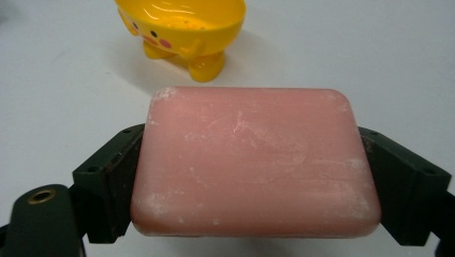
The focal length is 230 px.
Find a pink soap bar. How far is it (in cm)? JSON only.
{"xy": [253, 168], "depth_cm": 7.1}
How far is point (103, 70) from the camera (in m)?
0.225
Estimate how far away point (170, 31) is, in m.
0.163
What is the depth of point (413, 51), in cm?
21.1
